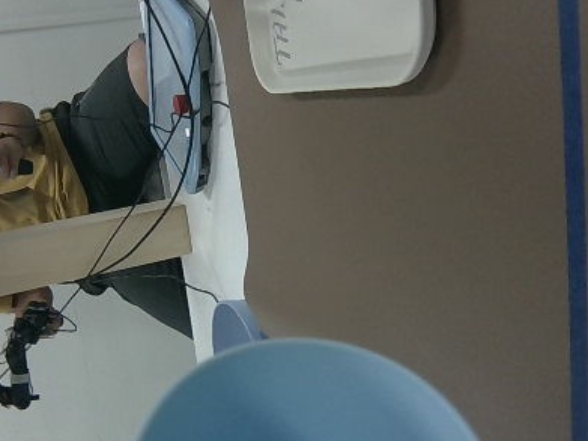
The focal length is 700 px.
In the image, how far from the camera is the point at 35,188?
61.34 inches

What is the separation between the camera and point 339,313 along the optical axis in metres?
0.523

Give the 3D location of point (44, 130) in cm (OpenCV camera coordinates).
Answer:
(-57.9, -21.0, 159.5)

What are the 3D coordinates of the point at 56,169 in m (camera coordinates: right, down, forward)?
(-0.534, -0.115, 1.545)

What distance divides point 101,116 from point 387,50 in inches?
45.40

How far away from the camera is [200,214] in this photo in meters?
1.163

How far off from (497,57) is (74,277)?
1.017 metres

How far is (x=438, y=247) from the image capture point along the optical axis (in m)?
0.393

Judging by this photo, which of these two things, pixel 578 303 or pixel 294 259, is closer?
pixel 578 303

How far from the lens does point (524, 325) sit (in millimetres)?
342

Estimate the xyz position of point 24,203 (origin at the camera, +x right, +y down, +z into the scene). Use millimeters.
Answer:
(-617, -38, 1571)

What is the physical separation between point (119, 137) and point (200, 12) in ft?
1.778

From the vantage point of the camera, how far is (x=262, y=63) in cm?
53.4

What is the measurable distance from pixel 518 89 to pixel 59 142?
141.2 cm

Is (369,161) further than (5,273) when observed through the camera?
No

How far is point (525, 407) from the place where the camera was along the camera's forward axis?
352 mm

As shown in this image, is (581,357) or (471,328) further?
(471,328)

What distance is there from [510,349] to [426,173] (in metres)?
0.103

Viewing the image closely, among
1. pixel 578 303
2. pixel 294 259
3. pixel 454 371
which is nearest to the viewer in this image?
pixel 578 303

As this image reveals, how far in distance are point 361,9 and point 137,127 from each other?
1060 millimetres

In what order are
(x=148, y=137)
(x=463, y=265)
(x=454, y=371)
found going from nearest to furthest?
(x=463, y=265), (x=454, y=371), (x=148, y=137)

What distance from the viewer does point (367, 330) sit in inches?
19.20

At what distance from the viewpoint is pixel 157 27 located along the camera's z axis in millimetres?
1086
